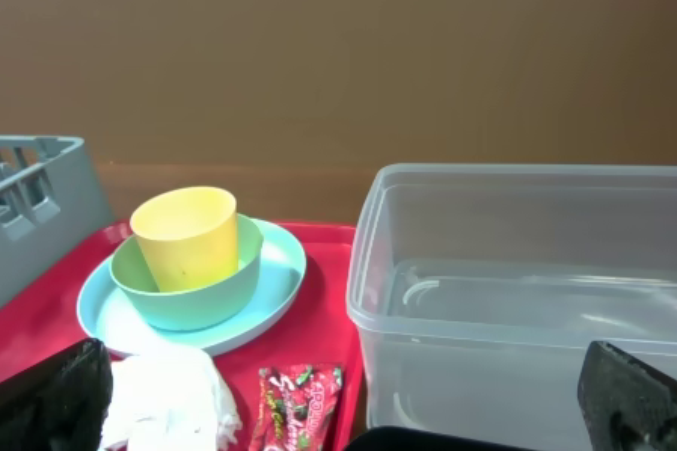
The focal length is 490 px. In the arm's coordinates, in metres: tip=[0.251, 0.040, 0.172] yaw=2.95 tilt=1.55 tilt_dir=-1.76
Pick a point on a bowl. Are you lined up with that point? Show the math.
Bowl: pixel (207, 290)
Where the gripper would land if it went straight down: below the picture
Error right in the picture ≈ -0.104 m
Error up in the picture ≈ 0.201 m
Picture right, in the arm's axes = (cos(yaw), sin(yaw)) = (cos(2.95), sin(2.95)) = (-0.982, 0.190)
Picture up, in the arm's axes = (-sin(yaw), cos(yaw)) = (-0.190, -0.982)
Move = error right × picture right + error up × picture up = -0.104 × (-0.982, 0.190) + 0.201 × (-0.190, -0.982) = (0.064, -0.217) m
New position = tip + move = (0.251, 0.040) + (0.064, -0.217) = (0.315, -0.177) m
Distance to move = √(0.064² + (-0.217)²) = 0.226 m
Lined up (within 0.02 m)? 0.226 ≥ 0.02, so no
